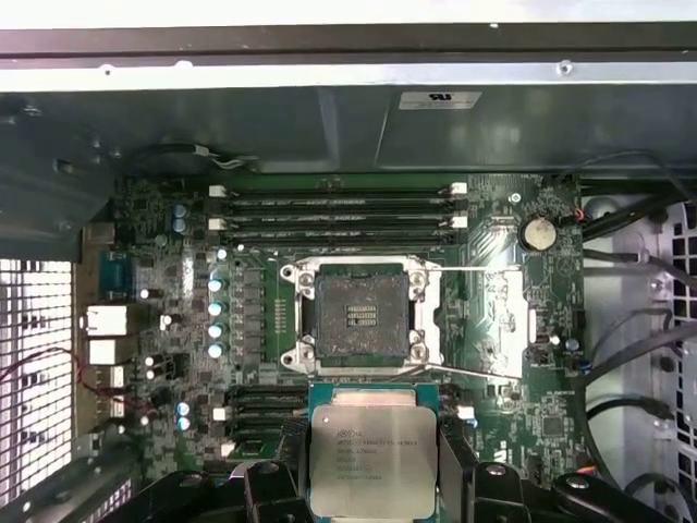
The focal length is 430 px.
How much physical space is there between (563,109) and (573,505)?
5.82 inches

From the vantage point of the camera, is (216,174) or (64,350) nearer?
(64,350)

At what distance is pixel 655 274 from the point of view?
28.9 cm

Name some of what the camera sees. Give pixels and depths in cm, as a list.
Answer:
- cpu [374, 457]: 14.6 cm
- socket [362, 316]: 27.3 cm

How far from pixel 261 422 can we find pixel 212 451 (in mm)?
38

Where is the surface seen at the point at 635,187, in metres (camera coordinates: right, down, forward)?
(0.198, -0.053, 0.292)

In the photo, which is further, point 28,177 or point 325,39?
point 28,177

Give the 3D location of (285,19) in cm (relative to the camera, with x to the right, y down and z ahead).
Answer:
(-1.8, -7.4, 12.9)

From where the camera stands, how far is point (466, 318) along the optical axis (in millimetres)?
276

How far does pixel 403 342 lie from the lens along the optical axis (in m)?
0.271

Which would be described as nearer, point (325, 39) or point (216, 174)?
point (325, 39)

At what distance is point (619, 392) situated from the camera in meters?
0.287

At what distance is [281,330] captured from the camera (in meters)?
0.275

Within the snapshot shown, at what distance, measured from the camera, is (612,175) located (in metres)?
0.289

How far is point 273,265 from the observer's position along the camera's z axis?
276mm

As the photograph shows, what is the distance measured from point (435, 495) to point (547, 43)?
5.84 inches

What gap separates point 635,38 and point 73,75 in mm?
169

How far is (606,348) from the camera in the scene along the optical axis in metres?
0.288
